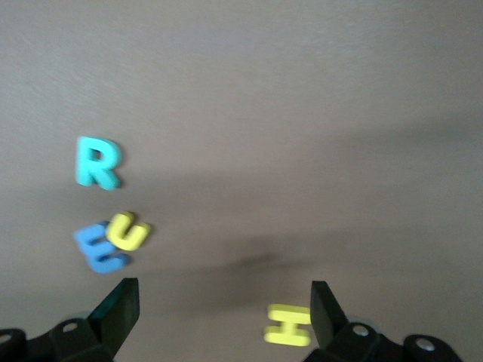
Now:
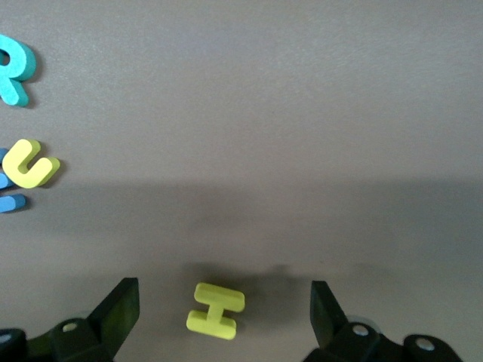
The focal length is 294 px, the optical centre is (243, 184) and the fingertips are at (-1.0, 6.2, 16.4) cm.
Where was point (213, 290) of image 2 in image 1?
[284, 308]
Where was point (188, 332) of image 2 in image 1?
[267, 343]
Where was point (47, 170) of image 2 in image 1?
[140, 234]
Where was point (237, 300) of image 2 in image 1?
[306, 315]
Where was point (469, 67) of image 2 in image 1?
out of view
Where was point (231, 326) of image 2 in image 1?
[305, 336]
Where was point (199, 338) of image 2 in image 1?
[278, 348]
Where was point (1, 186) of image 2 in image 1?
[109, 251]
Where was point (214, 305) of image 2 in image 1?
[287, 321]
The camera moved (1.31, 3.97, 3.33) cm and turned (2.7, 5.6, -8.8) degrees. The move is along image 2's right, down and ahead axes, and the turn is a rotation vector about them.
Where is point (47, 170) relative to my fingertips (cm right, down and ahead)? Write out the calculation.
Match in image 1: (140, 234)
Lens distortion: small
With the camera's turn undone = (140, 234) rotated by (-2.7, -5.6, 8.8) degrees = (98, 231)
Parallax in y = 231 - 170 = 61 px
Pixels from centre = 231 - 184 = 47 px
Depth = (focal length * move down - pixels from centre * move ahead) / parallax = (294 * 3.97 - 47 * 3.33) / 61 = (1167.18 - 156.51) / 61 = 1010.67 / 61 = 16.6 cm
Right of the camera ≈ -11.3 cm
Down from the camera ≈ -0.8 cm
Offset = (right, down, depth) - fingertips = (-11.3, -0.8, 16.6) - (-1.0, 6.2, 16.4) = (-10.3, -7.0, 0.2) cm
Would the fingertips close on that exact spot? no
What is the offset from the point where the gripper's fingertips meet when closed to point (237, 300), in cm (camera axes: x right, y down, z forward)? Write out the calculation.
Match in image 1: (306, 315)
Lens distortion: small
With the camera's turn undone = (306, 315) rotated by (-2.7, -5.6, 8.8) degrees = (256, 336)
Parallax in y = 336 - 300 = 36 px
Pixels from centre = 336 - 184 = 152 px
Depth = (focal length * move down - pixels from centre * move ahead) / parallax = (294 * 3.97 - 152 * 3.33) / 36 = (1167.18 - 506.16) / 36 = 661.02 / 36 = 18.4 cm
Right of the camera = (x - centre x) * depth / focal length = (237 - 243) * 18.4 / 294 = -0.4 cm
Down from the camera = (y - centre y) * depth / focal length = (300 - 184) * 18.4 / 294 = 7.3 cm
Offset = (right, down, depth) - fingertips = (-0.4, 7.3, 18.4) - (-1.0, 6.2, 16.4) = (0.6, 1.1, 2.0) cm
Would the fingertips close on that exact spot? no
